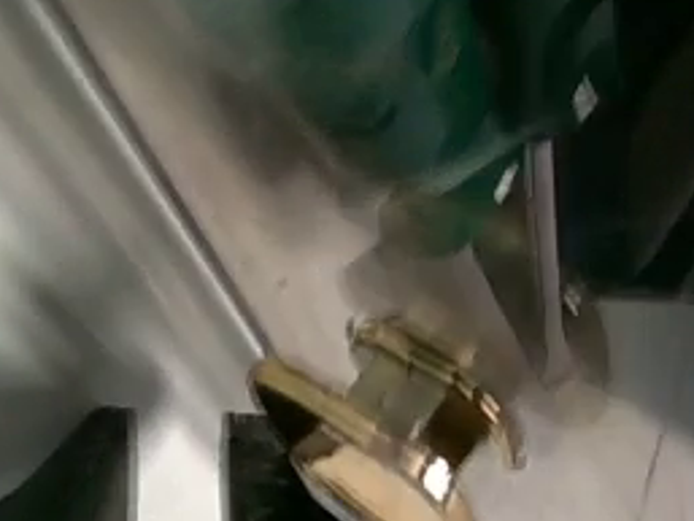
- Give the 3D distance separating the spot at pixel x=6, y=295 and the spot at pixel x=58, y=327. (in centimeters) Leave out the unit.
= 1.1
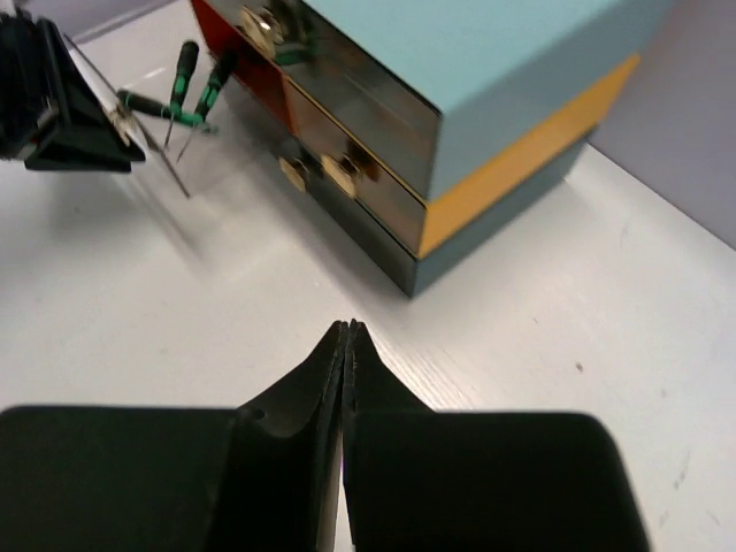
- Give the 3D distance separating the spot at pixel x=240, y=32 and the spot at pixel x=538, y=361. (in centimeters) Leave out the unit.
= 38.3
